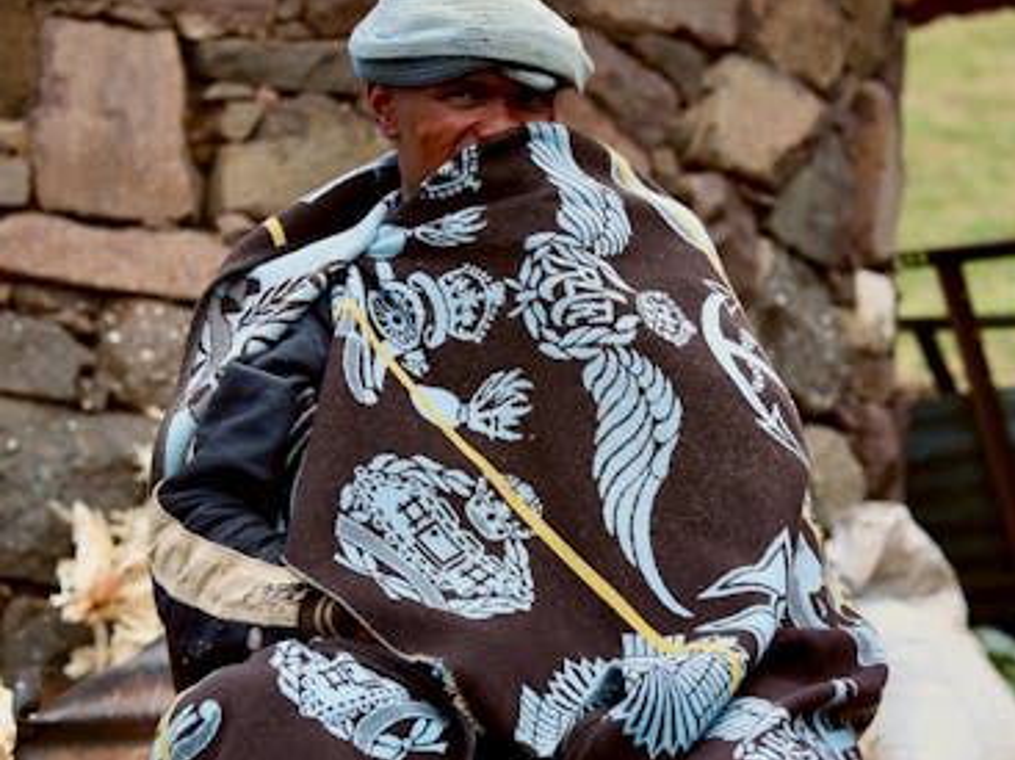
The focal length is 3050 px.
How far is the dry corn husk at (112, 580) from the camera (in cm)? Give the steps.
Opposite edges: (78, 503), (97, 674)
Physical size ≈ 32.0 cm
Size in the image = sqrt((97 - 78)^2 + (674 - 503)^2) = 172 px
Distance from the camera = focal length * physical size / size in the image = 3050 * 32.0 / 172 = 567.4 cm
